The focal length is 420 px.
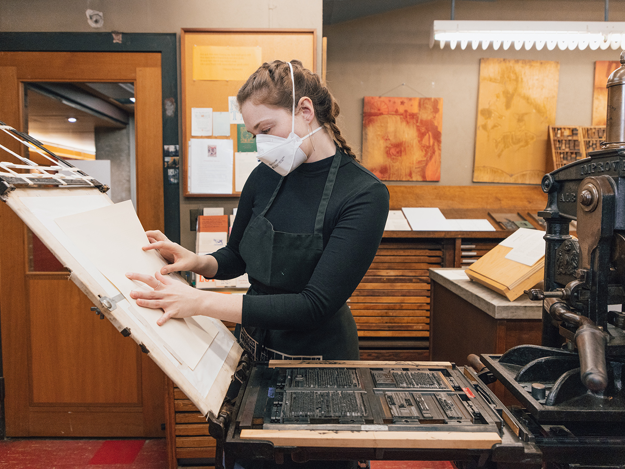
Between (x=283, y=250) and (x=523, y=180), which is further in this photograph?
(x=523, y=180)

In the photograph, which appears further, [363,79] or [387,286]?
[363,79]

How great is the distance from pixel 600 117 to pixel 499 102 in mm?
1004

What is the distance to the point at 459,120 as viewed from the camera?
417 centimetres

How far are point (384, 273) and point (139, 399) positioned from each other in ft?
6.31

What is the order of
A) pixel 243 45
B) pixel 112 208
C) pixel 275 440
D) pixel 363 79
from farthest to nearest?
pixel 363 79 → pixel 243 45 → pixel 112 208 → pixel 275 440

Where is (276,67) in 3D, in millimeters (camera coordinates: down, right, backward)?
(-489, -105, -1235)

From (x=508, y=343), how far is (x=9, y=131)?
6.23ft

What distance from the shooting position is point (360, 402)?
0.90 m

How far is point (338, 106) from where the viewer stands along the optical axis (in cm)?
138

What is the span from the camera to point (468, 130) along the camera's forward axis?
417cm

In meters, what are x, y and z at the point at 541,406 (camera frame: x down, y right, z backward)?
(0.35, 0.47, -0.88)

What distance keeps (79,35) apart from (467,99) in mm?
3350

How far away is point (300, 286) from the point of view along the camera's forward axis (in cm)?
124

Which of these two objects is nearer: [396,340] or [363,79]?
[396,340]

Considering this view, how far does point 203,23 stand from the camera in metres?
2.47

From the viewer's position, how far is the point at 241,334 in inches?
55.6

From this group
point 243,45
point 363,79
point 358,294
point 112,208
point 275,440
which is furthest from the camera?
point 363,79

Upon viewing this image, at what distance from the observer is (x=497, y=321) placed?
1.79 m

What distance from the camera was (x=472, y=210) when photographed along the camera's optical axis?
12.5 feet

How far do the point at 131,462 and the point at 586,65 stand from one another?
505cm

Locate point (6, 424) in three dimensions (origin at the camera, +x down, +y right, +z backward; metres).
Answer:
(1.19, -1.92, -2.60)

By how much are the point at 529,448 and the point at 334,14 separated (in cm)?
389
